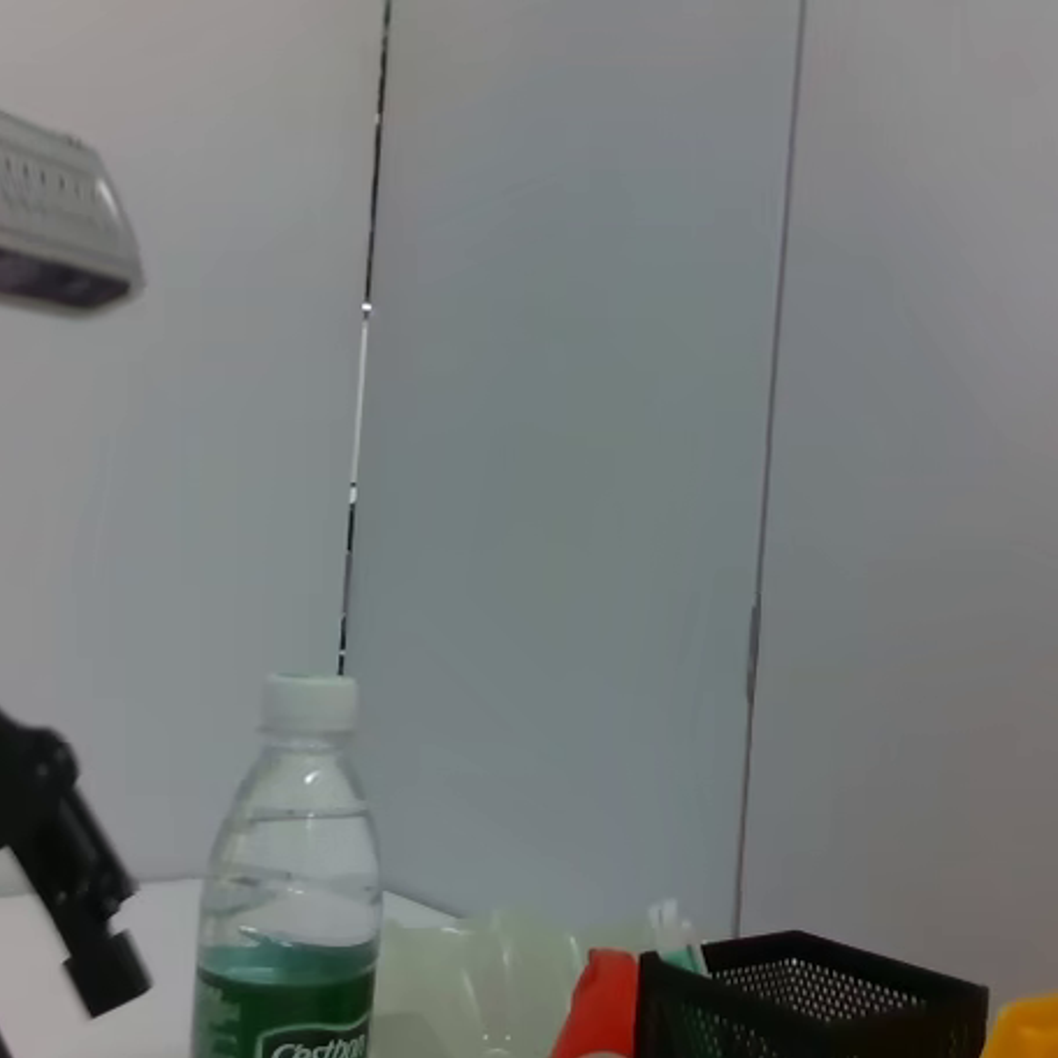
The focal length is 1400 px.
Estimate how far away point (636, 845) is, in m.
0.77
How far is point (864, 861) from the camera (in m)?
0.66
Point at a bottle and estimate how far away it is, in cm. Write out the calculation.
Location: (288, 910)
Edge pixels: (205, 890), (381, 905)
Apparent size = √((381 - 205)² + (905 - 890)²) = 177 px
Actual size ≈ 5.7 cm
Distance = focal length · actual size / apparent size = 1400 · 5.7 / 177 = 45.1 cm
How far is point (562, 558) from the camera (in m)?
0.84
